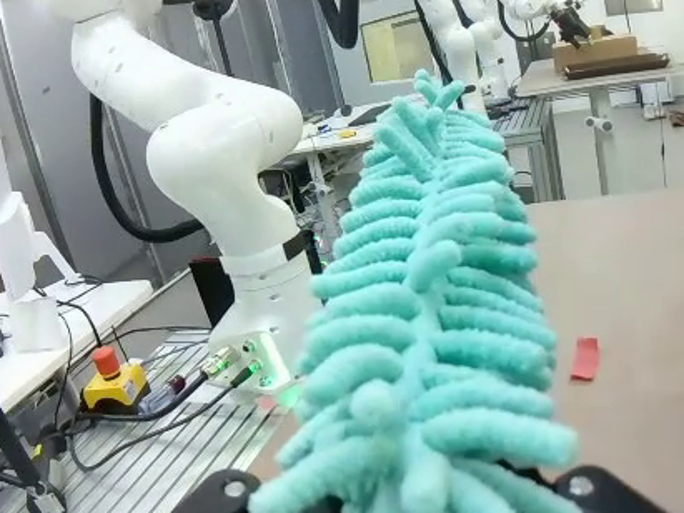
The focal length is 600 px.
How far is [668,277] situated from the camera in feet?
1.812

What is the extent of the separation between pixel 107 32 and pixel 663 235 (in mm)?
739

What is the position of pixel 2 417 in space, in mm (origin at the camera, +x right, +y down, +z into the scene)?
(-347, 162, 527)

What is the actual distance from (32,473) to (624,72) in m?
2.188

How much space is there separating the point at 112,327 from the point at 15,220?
245 millimetres

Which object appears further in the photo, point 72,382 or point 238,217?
point 72,382

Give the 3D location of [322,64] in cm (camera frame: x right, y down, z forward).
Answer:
(-22.3, -193.6, 585.1)

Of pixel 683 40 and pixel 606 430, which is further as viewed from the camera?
pixel 683 40

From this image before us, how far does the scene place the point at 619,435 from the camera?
373 mm

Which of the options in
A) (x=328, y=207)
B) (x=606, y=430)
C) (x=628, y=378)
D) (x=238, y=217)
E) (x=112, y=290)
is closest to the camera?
(x=606, y=430)

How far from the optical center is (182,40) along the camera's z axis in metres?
4.212

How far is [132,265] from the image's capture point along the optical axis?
14.791ft

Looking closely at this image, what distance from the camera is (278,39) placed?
5328mm

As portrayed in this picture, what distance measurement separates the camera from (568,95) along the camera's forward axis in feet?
6.358

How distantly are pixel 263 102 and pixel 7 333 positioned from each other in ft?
2.345

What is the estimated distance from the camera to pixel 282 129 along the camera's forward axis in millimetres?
764

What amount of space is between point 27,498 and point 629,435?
2.251 ft

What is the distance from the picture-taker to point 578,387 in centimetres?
44.0

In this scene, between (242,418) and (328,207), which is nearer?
(242,418)

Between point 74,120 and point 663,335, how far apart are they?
13.929ft

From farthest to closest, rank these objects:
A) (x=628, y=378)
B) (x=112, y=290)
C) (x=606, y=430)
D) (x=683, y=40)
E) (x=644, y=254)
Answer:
(x=683, y=40) > (x=112, y=290) > (x=644, y=254) > (x=628, y=378) > (x=606, y=430)

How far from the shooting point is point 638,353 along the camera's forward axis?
453mm

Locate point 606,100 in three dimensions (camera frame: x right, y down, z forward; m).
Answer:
(0.916, -0.545, 1.901)
